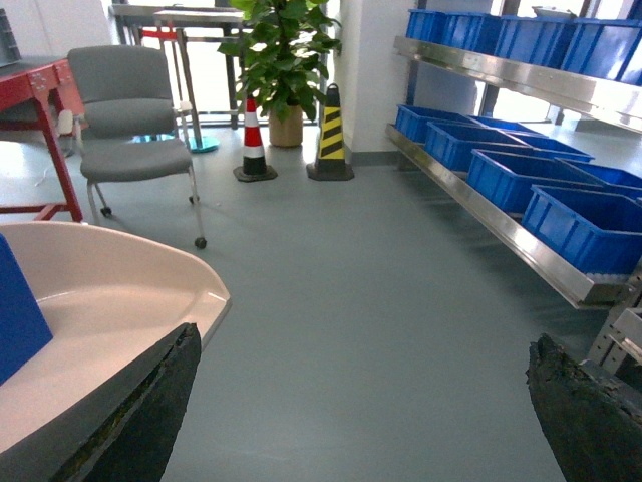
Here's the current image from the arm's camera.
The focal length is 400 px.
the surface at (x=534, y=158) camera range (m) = 1.95
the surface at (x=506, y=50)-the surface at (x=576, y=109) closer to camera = surface at (x=576, y=109)
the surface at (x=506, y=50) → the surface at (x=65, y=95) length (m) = 2.14
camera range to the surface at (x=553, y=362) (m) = 0.09
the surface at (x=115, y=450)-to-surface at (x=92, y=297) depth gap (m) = 0.22
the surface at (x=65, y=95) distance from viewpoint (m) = 2.06
